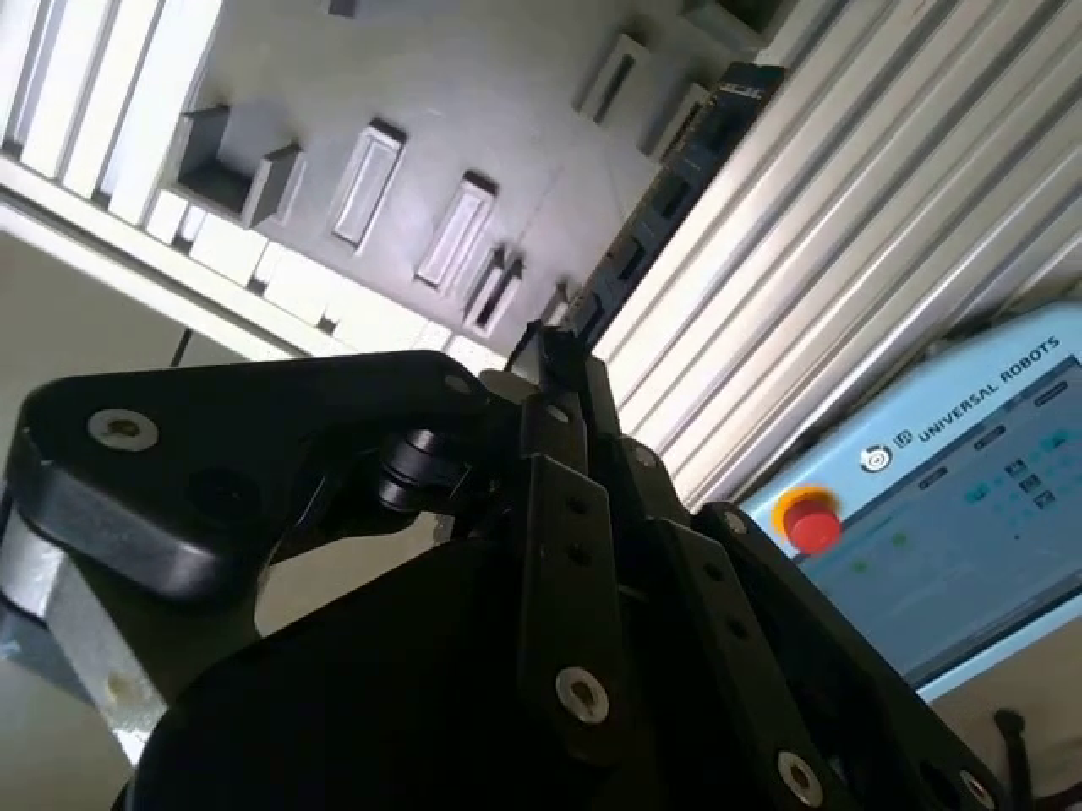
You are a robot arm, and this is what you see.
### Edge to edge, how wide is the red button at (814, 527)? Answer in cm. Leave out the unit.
2.7

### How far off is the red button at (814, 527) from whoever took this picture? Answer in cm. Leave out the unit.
36.2

